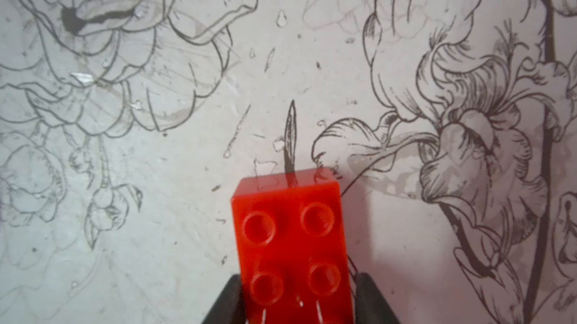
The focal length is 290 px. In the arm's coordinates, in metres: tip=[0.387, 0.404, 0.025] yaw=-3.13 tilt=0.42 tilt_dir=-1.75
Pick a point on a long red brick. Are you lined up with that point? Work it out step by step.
Long red brick: pixel (291, 253)
Spot straight below the gripper: (302, 291)
Error right in the picture ≈ -0.004 m
Error up in the picture ≈ 0.017 m
Picture right, in the arm's axes = (cos(yaw), sin(yaw)) = (cos(-3.13), sin(-3.13)) = (-1.000, -0.012)
Picture up, in the arm's axes = (-sin(yaw), cos(yaw)) = (0.012, -1.000)
Move = error right × picture right + error up × picture up = -0.004 × (-1.000, -0.012) + 0.017 × (0.012, -1.000) = (0.004, -0.017) m
Goal = tip + move = (0.387, 0.404) + (0.004, -0.017) = (0.391, 0.387) m
Distance to move = √(0.004² + (-0.017)²) = 0.017 m
Lined up (within 0.02 m)? 0.017 < 0.02, so yes
